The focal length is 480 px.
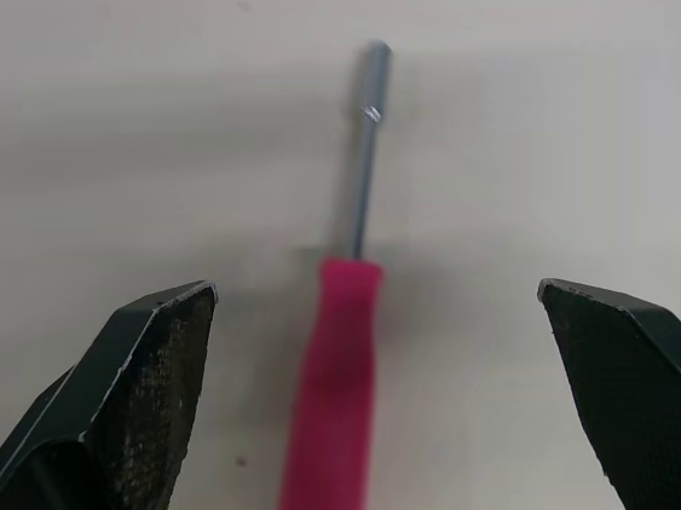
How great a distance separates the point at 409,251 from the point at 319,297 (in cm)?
2.8

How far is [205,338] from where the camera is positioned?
0.091 m

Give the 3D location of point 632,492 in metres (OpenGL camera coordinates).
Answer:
(0.045, -0.036, -0.070)

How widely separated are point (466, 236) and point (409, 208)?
0.060ft

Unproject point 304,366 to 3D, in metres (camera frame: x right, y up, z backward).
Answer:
(-0.009, -0.027, -0.113)

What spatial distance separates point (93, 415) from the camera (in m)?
0.055

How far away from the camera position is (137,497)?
62mm

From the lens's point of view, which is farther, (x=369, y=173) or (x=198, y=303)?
(x=369, y=173)

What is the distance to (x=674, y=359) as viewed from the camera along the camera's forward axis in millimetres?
64

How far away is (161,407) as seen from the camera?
6.9cm

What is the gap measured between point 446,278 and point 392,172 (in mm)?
40

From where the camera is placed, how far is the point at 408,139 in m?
0.151

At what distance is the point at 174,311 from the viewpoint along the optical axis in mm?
78

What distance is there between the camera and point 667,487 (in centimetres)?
6.4

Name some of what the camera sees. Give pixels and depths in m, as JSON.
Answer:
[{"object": "screwdriver", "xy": [338, 341], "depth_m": 0.114}]

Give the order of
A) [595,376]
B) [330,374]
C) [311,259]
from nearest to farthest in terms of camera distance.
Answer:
[595,376], [330,374], [311,259]

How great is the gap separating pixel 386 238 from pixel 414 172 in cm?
2.6

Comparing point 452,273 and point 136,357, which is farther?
point 452,273
